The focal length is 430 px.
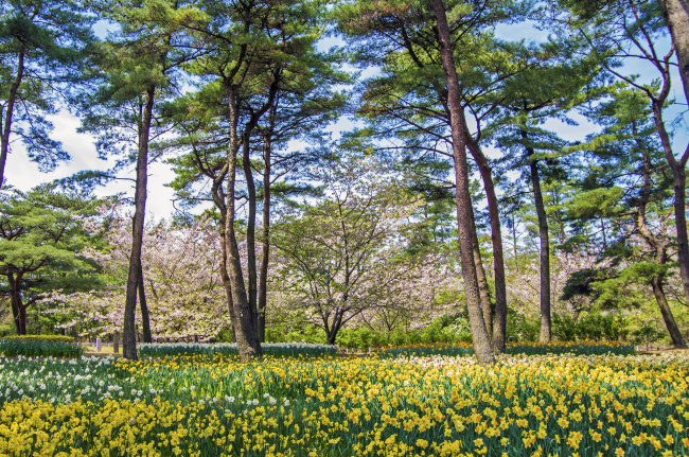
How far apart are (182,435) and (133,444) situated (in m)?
0.28

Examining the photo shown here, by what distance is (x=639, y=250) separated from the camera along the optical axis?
14.6 meters

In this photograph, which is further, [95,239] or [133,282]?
[95,239]

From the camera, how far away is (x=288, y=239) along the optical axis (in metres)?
12.3

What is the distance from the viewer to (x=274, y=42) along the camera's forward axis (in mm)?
8867

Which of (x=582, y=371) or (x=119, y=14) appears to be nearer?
(x=582, y=371)

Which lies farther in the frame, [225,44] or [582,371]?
[225,44]

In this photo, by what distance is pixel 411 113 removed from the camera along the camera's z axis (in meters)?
11.9

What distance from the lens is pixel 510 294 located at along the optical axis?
2397 centimetres

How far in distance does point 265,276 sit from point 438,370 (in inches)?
346

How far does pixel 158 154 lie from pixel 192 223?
17.0 ft

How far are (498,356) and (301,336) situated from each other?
11059 millimetres

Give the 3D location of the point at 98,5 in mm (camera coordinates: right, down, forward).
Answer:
(-6245, -5640, 10891)

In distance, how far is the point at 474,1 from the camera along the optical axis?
9703 mm

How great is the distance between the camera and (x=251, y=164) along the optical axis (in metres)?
15.6

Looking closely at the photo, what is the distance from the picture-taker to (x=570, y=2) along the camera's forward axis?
919 cm

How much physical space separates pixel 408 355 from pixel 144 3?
890cm

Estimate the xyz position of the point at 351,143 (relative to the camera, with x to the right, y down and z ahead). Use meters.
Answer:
(0.20, -2.51, 12.73)

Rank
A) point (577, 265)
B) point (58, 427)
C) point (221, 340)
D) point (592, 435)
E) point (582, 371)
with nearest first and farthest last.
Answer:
point (592, 435)
point (58, 427)
point (582, 371)
point (221, 340)
point (577, 265)

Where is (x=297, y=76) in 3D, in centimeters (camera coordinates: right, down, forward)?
(-123, -396, 1122)

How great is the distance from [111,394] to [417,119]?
38.0 feet

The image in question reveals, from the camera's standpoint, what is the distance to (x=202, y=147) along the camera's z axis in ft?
45.3

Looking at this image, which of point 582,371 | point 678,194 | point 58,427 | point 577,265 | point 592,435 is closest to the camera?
point 592,435
